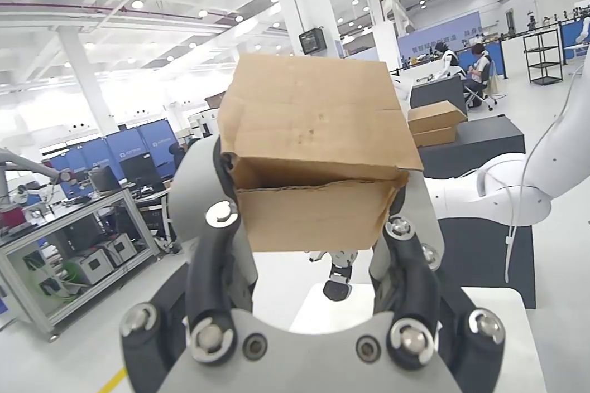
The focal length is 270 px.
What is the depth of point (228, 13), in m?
7.712
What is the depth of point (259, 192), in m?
0.103
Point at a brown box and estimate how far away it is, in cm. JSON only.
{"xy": [316, 136], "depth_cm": 10.4}
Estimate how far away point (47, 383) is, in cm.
162.7
